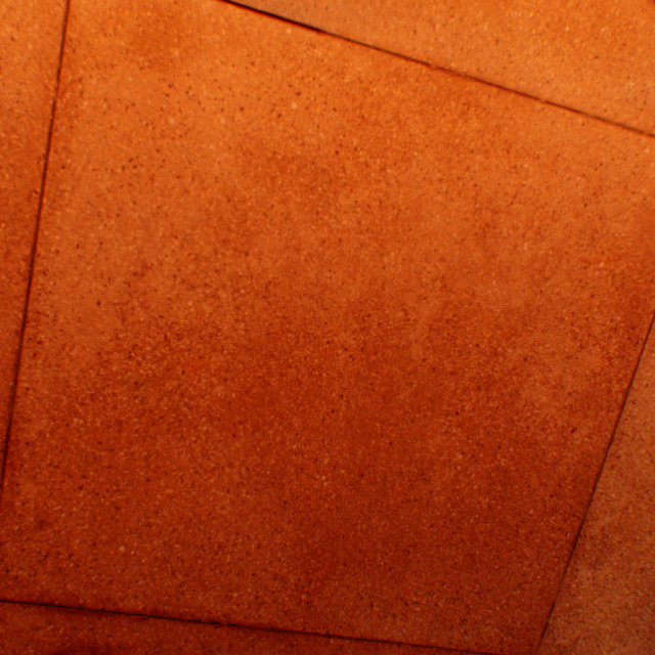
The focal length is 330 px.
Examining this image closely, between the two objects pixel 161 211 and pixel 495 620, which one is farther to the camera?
pixel 495 620

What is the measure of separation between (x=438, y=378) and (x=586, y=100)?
2.49ft

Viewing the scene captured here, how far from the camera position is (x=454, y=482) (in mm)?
893

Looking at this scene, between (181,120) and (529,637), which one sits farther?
(529,637)

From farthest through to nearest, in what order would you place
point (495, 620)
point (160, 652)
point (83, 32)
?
point (495, 620) > point (160, 652) > point (83, 32)

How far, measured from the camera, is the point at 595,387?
890 mm

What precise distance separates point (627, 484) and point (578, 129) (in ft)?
3.20

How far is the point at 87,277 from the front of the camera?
750mm

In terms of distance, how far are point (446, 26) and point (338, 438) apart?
101cm

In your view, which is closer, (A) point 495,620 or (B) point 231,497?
(B) point 231,497

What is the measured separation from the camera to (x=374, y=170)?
771 millimetres

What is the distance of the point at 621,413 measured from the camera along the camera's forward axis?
907 millimetres

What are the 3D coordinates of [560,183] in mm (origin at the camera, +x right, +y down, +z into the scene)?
(576, -356, 810)

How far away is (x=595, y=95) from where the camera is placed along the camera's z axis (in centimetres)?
79

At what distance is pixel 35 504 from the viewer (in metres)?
0.81

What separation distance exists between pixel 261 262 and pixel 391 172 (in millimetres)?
374

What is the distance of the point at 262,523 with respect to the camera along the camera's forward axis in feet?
2.83

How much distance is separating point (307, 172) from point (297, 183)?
35 mm

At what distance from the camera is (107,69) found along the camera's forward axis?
0.70m

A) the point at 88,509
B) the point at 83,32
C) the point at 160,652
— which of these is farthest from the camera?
the point at 160,652

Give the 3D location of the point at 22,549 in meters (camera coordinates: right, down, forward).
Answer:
(-0.76, 0.55, 0.82)

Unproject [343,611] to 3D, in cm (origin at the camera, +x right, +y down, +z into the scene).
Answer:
(4, 79, 92)

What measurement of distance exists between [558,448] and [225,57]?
4.19 feet
